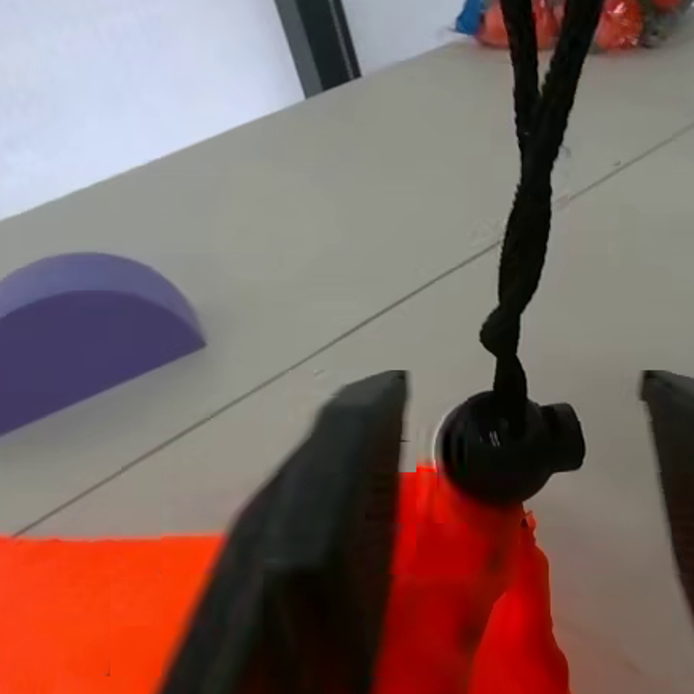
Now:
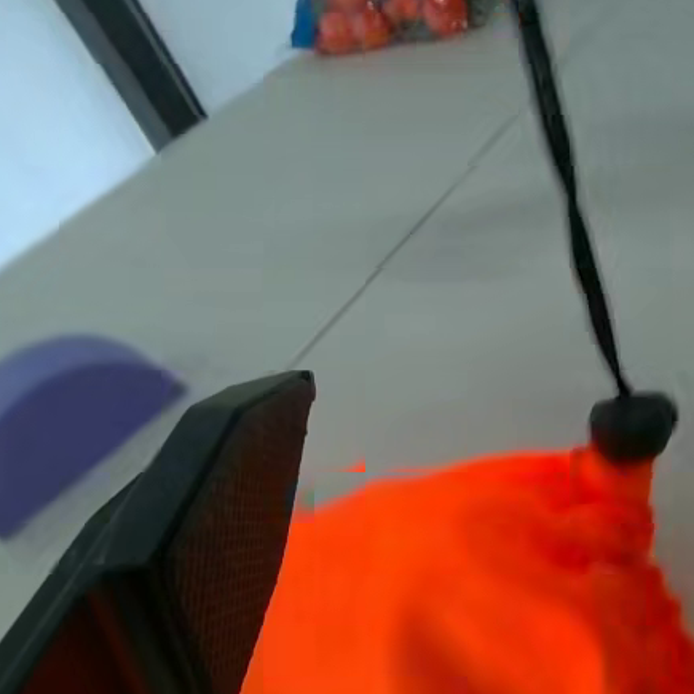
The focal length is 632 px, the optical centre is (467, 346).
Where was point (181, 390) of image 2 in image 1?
[202, 345]
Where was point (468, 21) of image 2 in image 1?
[639, 39]
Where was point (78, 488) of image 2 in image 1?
[66, 415]
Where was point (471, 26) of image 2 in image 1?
[642, 45]
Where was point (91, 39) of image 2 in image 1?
out of view
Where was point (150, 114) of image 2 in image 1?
[310, 67]
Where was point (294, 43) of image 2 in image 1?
[458, 28]
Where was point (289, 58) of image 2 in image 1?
[451, 41]
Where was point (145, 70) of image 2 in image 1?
[317, 25]
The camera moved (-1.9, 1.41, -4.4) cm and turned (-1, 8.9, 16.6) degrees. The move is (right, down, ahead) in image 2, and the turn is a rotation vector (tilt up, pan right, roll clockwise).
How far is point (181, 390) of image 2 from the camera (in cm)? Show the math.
In image 1: (202, 345)
Lens distortion: small
Corrected for the turn = (202, 345) rotated by (1, -8.9, -16.6) degrees = (90, 430)
Parallax in x = 90 − 181 = -91 px
Pixels from centre = 90 − 467 = -377 px
Depth = (focal length × move right − pixels from centre × move ahead) ÷ parallax = (632 × (-1.9) − (-377) × (-4.4)) ÷ (-91) = (-1200.8 − 1658.8) ÷ (-91) = -2859.6 ÷ (-91) = 31.4 cm
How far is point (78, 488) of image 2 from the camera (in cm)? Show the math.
In image 1: (66, 415)
Lens distortion: small
Corrected for the turn = (66, 415) rotated by (1, -8.9, -16.6) degrees = (-44, 551)
Parallax in x = -44 − 78 = -122 px
Pixels from centre = -44 − 467 = -511 px
Depth = (focal length × move right − pixels from centre × move ahead) ÷ parallax = (632 × (-1.9) − (-511) × (-4.4)) ÷ (-122) = (-1200.8 − 2248.4) ÷ (-122) = -3449.2 ÷ (-122) = 28.3 cm
